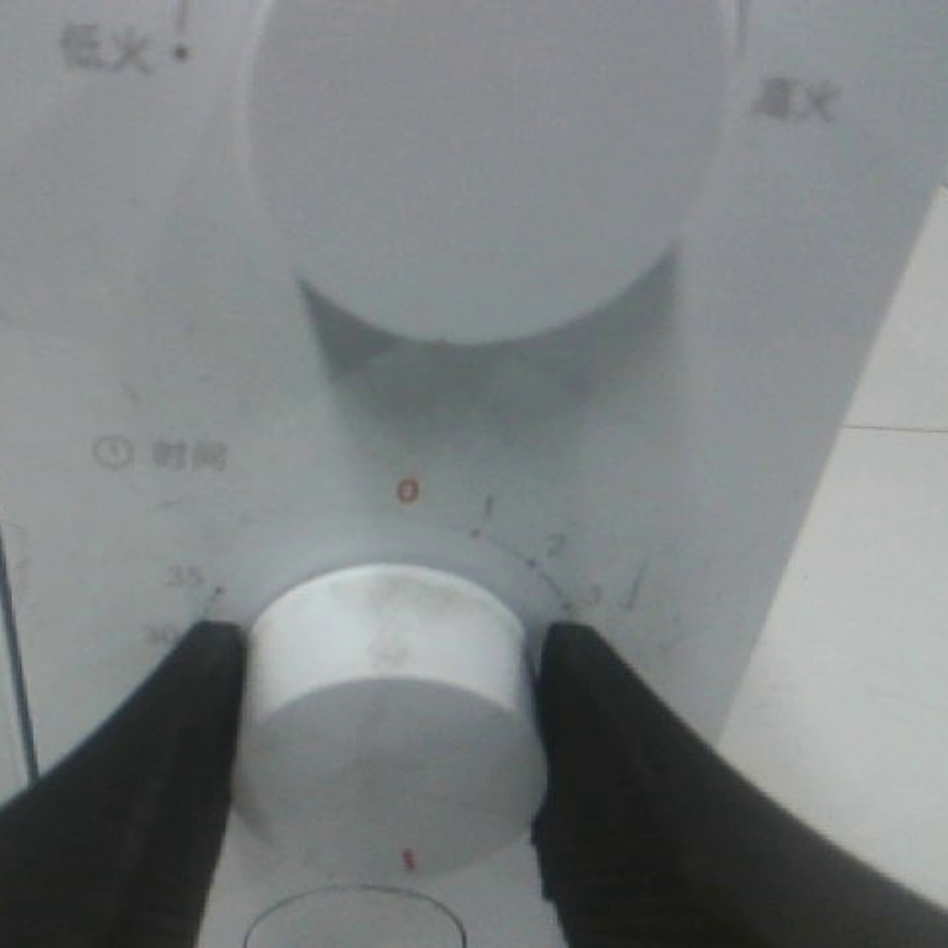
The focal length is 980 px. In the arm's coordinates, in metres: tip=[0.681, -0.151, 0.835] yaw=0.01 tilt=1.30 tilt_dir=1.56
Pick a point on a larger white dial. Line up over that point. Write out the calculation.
Larger white dial: pixel (486, 141)
Where the gripper would land: (388, 695)
Offset right in the image ≈ 0.001 m
Offset up in the image ≈ -0.005 m (measured parallel to the ground, though from here the point appears above the landing spot)
Image right, in the arm's axes = (cos(yaw), sin(yaw)) = (cos(0.01), sin(0.01)) = (1.000, 0.010)
Image up, in the arm's axes = (-sin(yaw), cos(yaw)) = (-0.010, 1.000)
Move = offset right × image right + offset up × image up = 0.001 × (1.000, 0.010) + (-0.005) × (-0.010, 1.000) = (0.001, -0.005) m
New position = tip + move = (0.681, -0.151) + (0.001, -0.005) = (0.682, -0.156) m
Distance to move = √(0.001² + (-0.005)²) = 0.005 m
Lined up already (within 0.02 m)? 0.005 < 0.02, so yes
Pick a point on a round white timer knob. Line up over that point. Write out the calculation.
Round white timer knob: pixel (386, 711)
Where the gripper would land: (388, 695)
Offset right in the image ≈ -0.002 m
Offset up in the image ≈ -0.010 m
Image right, in the arm's axes = (cos(yaw), sin(yaw)) = (cos(0.01), sin(0.01)) = (1.000, 0.010)
Image up, in the arm's axes = (-sin(yaw), cos(yaw)) = (-0.010, 1.000)
Move = offset right × image right + offset up × image up = -0.002 × (1.000, 0.010) + (-0.010) × (-0.010, 1.000) = (-0.002, -0.010) m
New position = tip + move = (0.681, -0.151) + (-0.002, -0.010) = (0.679, -0.161) m
Distance to move = √((-0.002)² + (-0.010)²) = 0.010 m
Lined up already (within 0.02 m)? 0.010 < 0.02, so yes
